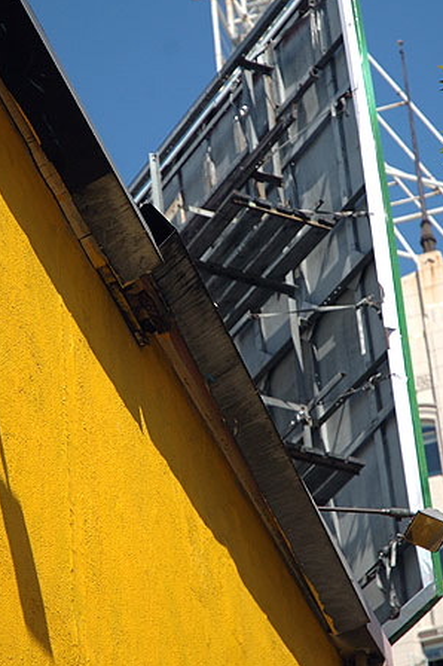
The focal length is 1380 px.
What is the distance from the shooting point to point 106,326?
6.62 m

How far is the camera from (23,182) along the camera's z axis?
5964 mm

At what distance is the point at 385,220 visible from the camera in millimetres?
13598

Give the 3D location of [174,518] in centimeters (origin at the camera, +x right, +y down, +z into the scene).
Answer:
(-24, 93, 697)

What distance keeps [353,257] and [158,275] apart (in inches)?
275

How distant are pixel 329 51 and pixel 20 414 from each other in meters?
10.2

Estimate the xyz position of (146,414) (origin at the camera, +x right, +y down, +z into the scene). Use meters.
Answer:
(-0.37, 0.40, 6.90)

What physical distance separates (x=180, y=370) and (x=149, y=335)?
522 mm

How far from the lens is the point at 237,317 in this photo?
1484cm

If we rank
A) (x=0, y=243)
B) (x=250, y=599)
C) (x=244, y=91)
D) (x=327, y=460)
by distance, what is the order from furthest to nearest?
(x=244, y=91) > (x=327, y=460) > (x=250, y=599) > (x=0, y=243)

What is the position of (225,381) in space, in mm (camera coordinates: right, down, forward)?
(21, 273, 7831)

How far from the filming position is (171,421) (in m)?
7.31

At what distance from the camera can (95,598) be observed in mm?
5678

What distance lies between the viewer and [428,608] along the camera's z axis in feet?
38.8

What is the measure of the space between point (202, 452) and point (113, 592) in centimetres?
196

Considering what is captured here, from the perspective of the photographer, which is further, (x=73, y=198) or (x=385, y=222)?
(x=385, y=222)

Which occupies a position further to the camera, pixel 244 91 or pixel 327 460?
pixel 244 91

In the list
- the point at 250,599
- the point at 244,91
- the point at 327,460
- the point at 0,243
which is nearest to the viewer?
the point at 0,243

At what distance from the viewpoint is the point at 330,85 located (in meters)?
14.7

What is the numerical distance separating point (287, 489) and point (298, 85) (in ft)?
24.9

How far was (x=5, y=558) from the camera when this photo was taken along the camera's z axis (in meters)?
4.87

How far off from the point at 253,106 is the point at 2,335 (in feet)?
35.0

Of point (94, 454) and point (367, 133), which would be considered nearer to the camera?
point (94, 454)
